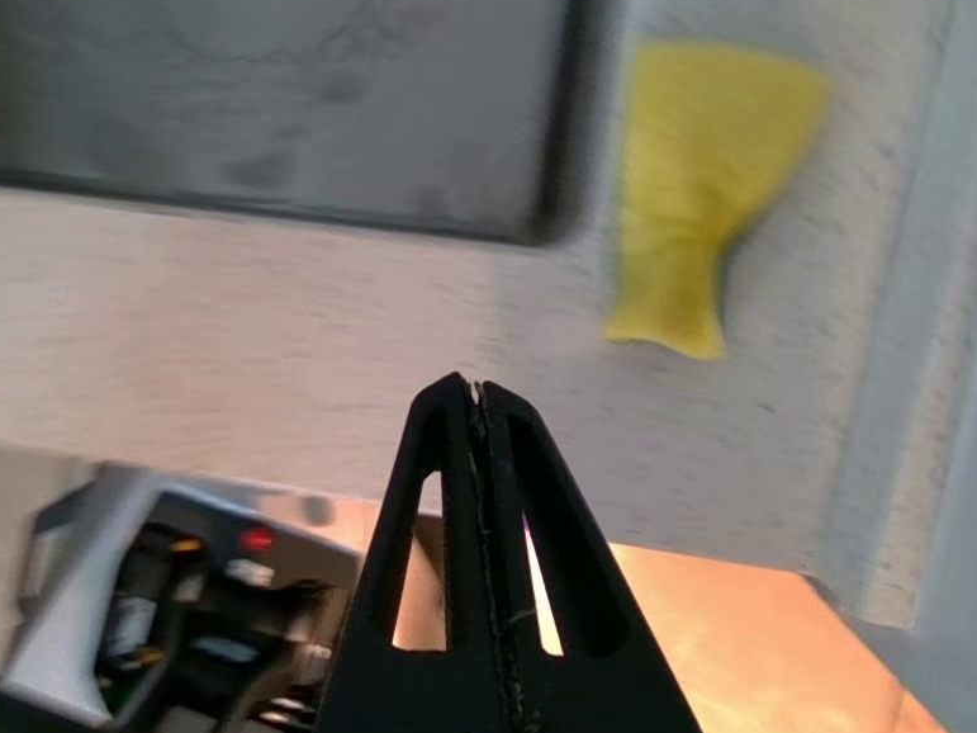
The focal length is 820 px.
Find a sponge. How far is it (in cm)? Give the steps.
Pixel: (703, 197)
Edges: (669, 347), (737, 44)
Size in the image = √((737 - 669)² + (347 - 44)²) = 311 px
Physical size ≈ 10.4 cm
Distance from the camera = focal length × physical size / size in the image = 820 × 10.4 / 311 = 27.4 cm
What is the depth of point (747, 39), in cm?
27.1
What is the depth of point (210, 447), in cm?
31.9
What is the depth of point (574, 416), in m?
0.298
